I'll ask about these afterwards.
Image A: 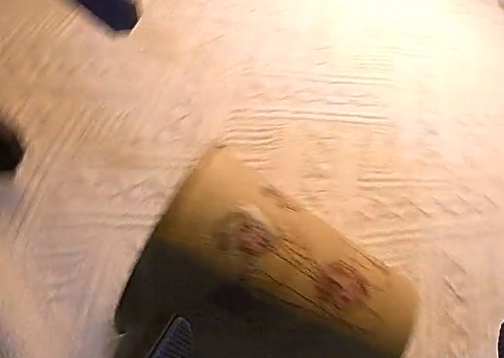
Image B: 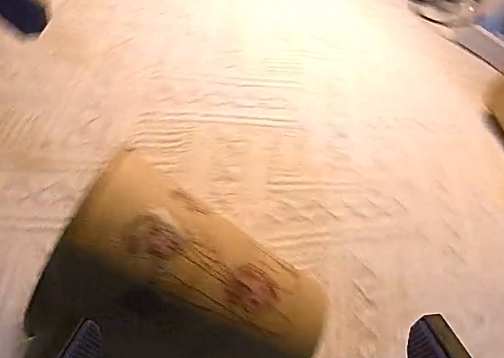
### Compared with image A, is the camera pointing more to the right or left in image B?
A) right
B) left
A

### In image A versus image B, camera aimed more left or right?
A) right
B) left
B

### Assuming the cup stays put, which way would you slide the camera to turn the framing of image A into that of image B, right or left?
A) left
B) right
B

